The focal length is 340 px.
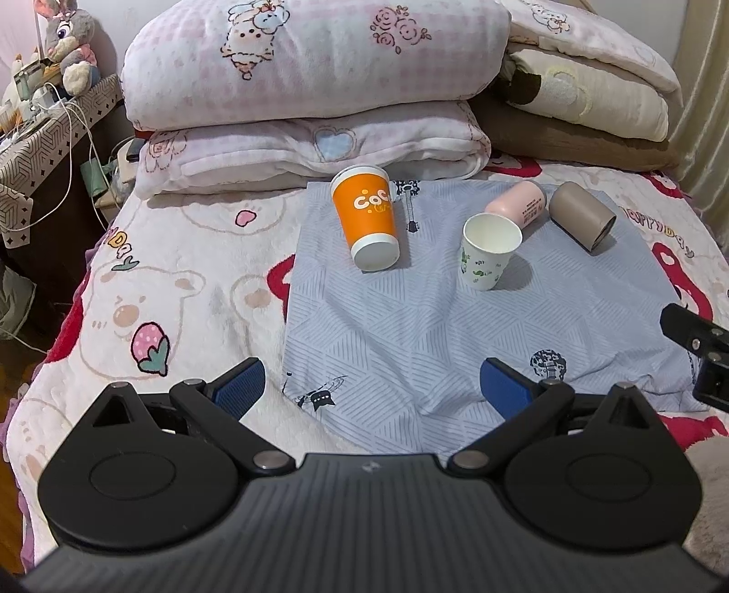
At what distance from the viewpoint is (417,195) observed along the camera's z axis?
535 mm

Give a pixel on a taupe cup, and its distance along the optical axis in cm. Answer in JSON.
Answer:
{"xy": [582, 221], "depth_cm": 44.8}

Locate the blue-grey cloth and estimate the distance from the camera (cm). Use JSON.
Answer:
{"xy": [410, 329], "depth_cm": 38.5}

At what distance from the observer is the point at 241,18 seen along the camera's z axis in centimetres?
36.1

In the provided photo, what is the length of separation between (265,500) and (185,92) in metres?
0.526

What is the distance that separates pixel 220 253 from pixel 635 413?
1.669ft

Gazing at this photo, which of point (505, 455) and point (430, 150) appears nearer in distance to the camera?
point (505, 455)

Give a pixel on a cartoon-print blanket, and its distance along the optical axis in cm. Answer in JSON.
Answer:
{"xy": [160, 296], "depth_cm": 41.1}

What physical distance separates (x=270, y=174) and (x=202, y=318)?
27.0 cm

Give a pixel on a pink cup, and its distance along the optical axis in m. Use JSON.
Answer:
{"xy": [516, 203], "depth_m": 0.450}

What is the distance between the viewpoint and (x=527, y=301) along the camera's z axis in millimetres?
412

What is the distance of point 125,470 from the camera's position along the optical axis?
47 mm

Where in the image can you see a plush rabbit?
(68, 41)

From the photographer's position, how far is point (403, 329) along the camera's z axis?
1.273 feet

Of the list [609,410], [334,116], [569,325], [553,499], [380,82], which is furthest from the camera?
[334,116]

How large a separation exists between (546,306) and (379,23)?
45.0 cm

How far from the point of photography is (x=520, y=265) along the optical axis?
0.452 meters

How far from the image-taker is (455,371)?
0.347 metres

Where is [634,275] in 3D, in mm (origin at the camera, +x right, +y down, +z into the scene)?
(444, -13, 440)

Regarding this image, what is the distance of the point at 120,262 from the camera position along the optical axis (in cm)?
45.3

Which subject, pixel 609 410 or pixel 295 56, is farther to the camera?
pixel 295 56

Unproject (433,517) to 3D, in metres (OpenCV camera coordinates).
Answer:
(0.011, 0.039, 0.045)
